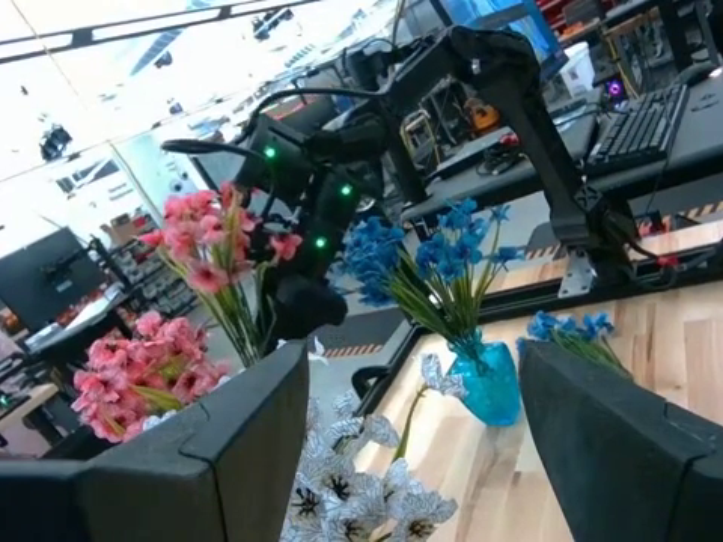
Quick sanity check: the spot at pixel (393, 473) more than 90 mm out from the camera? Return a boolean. True
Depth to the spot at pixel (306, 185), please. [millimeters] 483
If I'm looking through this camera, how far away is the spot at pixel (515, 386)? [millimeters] 614
